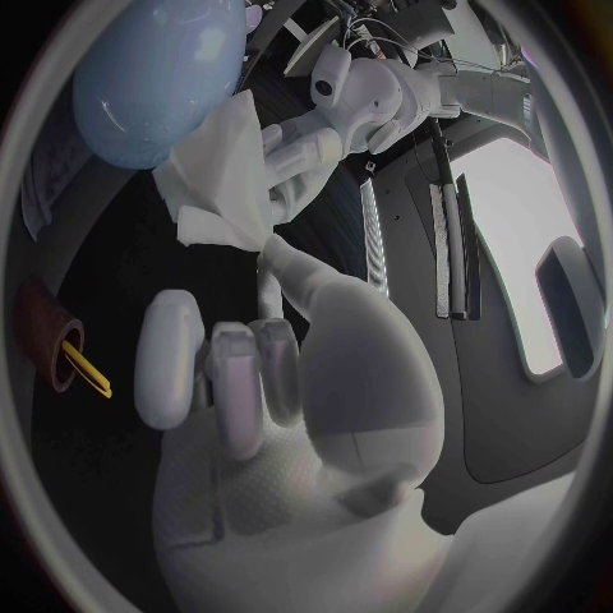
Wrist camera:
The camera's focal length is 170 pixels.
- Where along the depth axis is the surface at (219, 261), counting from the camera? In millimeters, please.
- 656 mm.
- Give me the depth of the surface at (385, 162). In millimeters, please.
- 2291 mm.
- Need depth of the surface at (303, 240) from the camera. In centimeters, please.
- 108.9 cm.
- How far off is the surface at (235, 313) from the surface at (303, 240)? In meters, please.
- 0.621 m.
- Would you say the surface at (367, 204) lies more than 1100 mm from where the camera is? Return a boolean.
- True
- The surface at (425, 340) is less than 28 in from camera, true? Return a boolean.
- False
